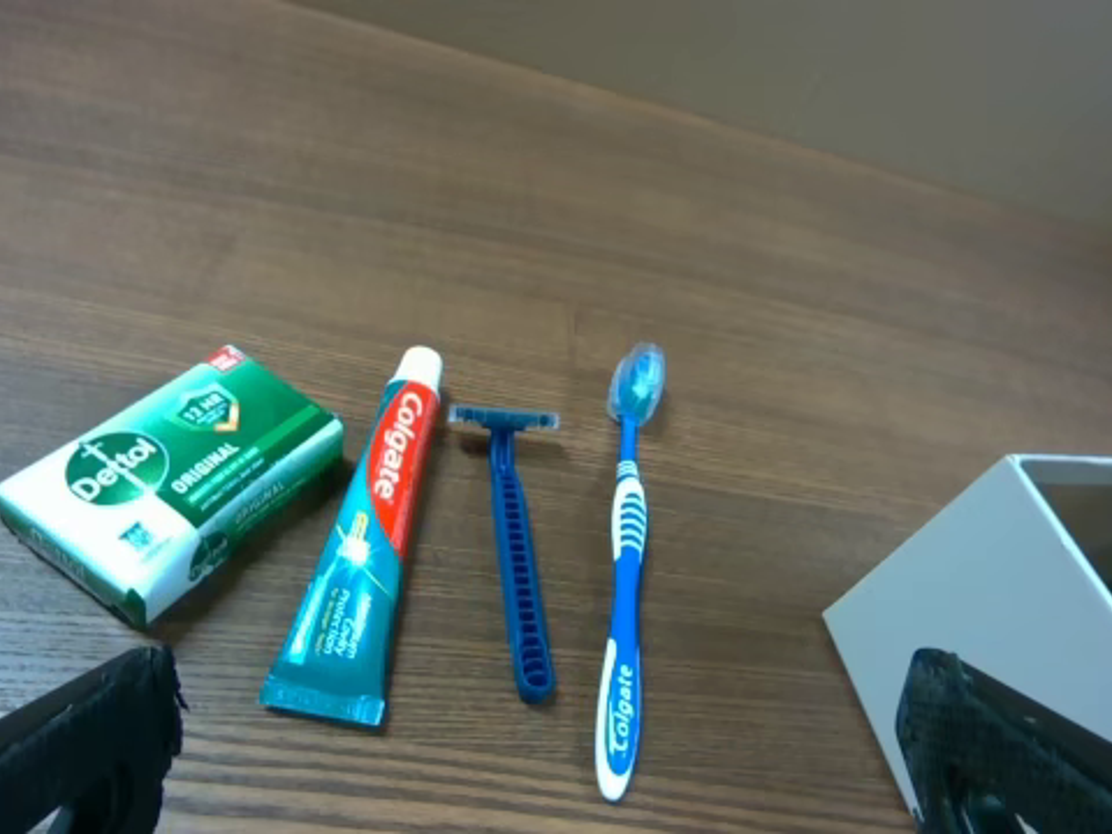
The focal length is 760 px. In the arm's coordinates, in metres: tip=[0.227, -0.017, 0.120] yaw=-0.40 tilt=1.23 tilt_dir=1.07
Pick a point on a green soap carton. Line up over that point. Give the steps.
Green soap carton: pixel (133, 508)
Where the gripper would land: below the image
Error right in the image ≈ -0.091 m
Error up in the image ≈ 0.086 m
Image right, in the arm's axes = (cos(yaw), sin(yaw)) = (cos(-0.40), sin(-0.40)) = (0.921, -0.389)
Image up, in the arm's axes = (-sin(yaw), cos(yaw)) = (0.389, 0.921)
Move = error right × image right + error up × image up = -0.091 × (0.921, -0.389) + 0.086 × (0.389, 0.921) = (-0.050, 0.115) m
Target = tip + move = (0.227, -0.017) + (-0.050, 0.115) = (0.177, 0.098) m
Distance to move = √((-0.050)² + 0.115²) = 0.125 m
Lined up before moving (within 0.02 m)? 0.125 ≥ 0.02, so no
